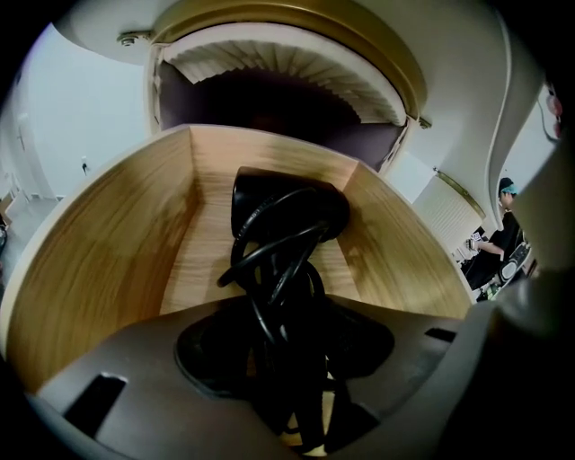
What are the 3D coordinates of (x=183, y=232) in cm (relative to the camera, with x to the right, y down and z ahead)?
(-11.0, 0.3, 12.4)

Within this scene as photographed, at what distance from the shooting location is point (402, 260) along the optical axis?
10.2 centimetres

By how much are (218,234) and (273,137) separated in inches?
4.66

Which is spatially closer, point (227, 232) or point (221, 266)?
point (221, 266)

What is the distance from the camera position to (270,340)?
0.241ft

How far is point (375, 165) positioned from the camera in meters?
0.155

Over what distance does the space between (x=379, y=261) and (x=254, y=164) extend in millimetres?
171

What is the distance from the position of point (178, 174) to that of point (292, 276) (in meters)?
0.135

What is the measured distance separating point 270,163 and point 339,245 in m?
0.139

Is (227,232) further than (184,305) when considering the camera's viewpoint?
Yes

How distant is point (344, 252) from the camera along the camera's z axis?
0.174 metres

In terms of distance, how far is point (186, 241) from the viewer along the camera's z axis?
0.122 meters

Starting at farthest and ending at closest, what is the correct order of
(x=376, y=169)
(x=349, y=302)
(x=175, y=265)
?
(x=376, y=169)
(x=175, y=265)
(x=349, y=302)

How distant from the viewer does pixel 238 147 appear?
0.405ft

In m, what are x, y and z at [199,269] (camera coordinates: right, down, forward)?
(-0.082, 0.037, 0.110)

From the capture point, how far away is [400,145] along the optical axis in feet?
0.401

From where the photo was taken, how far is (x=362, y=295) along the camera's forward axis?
0.138 meters
